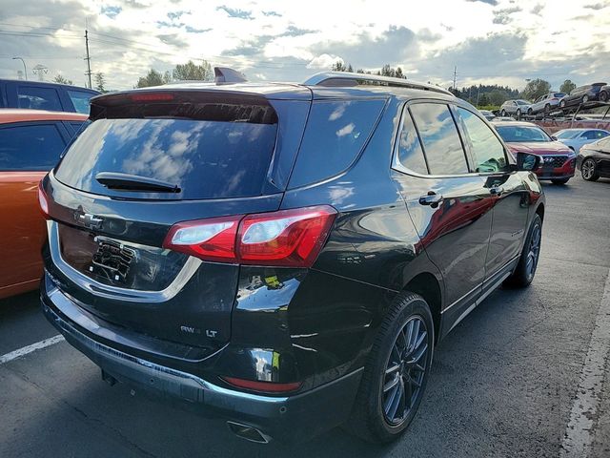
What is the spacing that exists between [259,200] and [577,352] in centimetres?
299

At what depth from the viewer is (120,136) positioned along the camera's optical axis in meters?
2.40

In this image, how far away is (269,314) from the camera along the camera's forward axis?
179cm

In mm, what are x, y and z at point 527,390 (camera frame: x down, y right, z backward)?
(1025, 1413, -3074)

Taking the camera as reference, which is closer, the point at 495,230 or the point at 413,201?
the point at 413,201

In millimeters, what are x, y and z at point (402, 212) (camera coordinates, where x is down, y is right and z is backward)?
(-82, 479, -2375)

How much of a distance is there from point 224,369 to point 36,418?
154cm

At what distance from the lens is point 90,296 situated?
224cm

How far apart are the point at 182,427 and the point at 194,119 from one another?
5.39 feet

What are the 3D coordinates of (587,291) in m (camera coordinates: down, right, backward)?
(0.63, 2.84, -4.88)

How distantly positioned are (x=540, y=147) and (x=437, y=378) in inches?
473

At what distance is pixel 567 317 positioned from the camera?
4.23 m

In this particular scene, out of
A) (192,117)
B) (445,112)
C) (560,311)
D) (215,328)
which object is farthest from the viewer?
(560,311)

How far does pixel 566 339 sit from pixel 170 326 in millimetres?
3226

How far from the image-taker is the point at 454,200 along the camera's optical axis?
2891 millimetres

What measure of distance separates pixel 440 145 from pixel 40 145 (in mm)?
3417

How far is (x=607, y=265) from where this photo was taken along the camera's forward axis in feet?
18.9

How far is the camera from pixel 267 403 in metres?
1.83

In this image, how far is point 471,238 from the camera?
125 inches

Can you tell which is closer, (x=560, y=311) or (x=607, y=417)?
(x=607, y=417)

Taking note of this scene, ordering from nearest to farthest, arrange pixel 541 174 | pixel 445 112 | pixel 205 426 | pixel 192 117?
1. pixel 192 117
2. pixel 205 426
3. pixel 445 112
4. pixel 541 174

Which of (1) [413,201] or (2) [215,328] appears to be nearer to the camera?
(2) [215,328]

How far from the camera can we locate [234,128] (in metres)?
2.08
